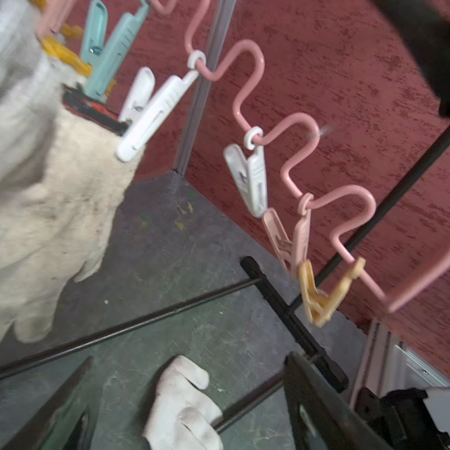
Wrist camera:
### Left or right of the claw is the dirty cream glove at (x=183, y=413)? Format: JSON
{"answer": "left"}

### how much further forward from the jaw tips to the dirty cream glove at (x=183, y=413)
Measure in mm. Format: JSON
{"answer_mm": 147}

